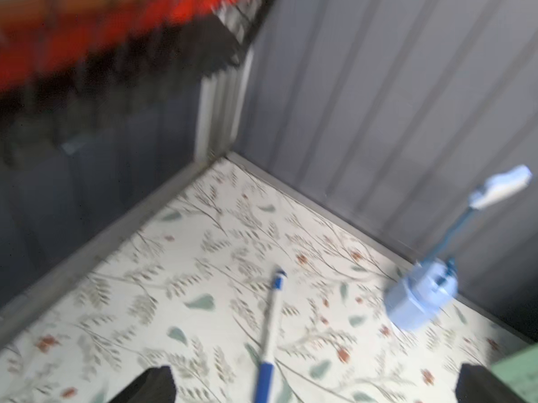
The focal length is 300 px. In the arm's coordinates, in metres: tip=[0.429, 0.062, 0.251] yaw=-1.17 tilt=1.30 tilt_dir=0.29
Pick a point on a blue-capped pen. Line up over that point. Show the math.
Blue-capped pen: at (270, 337)
Where the gripper would land: below the picture
Gap right in the picture ≈ 0.037 m
Gap up in the picture ≈ 0.113 m
Picture right, in the arm's axes = (cos(yaw), sin(yaw)) = (cos(-1.17), sin(-1.17)) = (0.390, -0.921)
Picture up, in the arm's axes = (-sin(yaw), cos(yaw)) = (0.921, 0.390)
Move = gap right × picture right + gap up × picture up = 0.037 × (0.390, -0.921) + 0.113 × (0.921, 0.390) = (0.119, 0.010) m
Target = tip + move = (0.429, 0.062) + (0.119, 0.010) = (0.548, 0.072) m
Length of the move = √(0.119² + 0.010²) = 0.119 m
Lined up before moving (within 0.02 m)? 0.119 ≥ 0.02, so no
